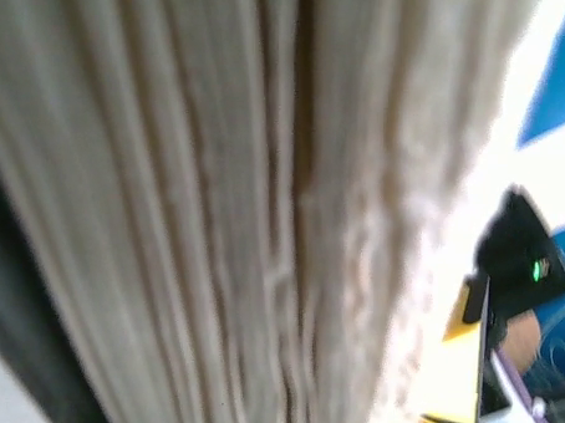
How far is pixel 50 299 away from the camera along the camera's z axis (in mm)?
51

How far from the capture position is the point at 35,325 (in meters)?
0.051

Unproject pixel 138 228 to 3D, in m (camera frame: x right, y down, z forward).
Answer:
(-0.015, 0.002, 0.050)

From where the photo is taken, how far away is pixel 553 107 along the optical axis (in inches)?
22.47

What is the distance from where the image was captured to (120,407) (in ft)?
0.181

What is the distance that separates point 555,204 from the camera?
608 mm

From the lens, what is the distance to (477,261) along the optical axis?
0.273 meters

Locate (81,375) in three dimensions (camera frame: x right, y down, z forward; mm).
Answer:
(-22, 18, 54)

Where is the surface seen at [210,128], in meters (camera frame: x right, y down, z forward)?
(-0.007, -0.008, 0.049)

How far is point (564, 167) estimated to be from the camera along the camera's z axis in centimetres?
59.3

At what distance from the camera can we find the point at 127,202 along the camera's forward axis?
0.162 ft

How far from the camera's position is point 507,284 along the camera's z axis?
0.272 metres
